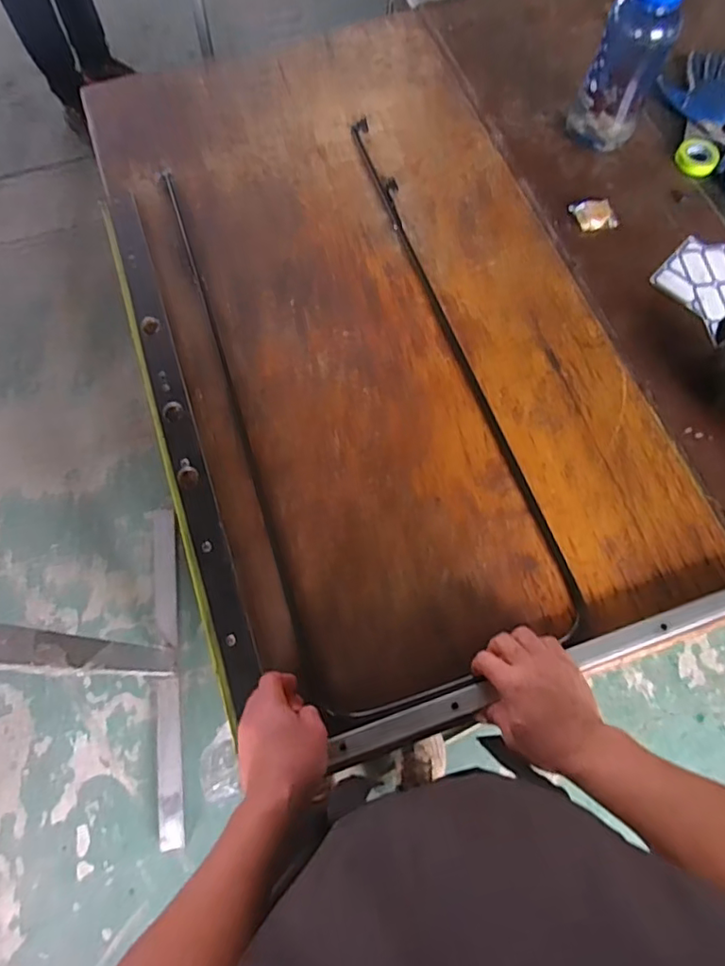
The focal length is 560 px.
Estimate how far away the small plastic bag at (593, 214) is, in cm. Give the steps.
Edges: (569, 214), (615, 214)
Physical size ≈ 7.3 cm
Size in the image = 615 − 569 = 46 px
Distance from the camera = focal length × physical size ÷ size in the image = 560 × 7.3 ÷ 46 = 88.9 cm
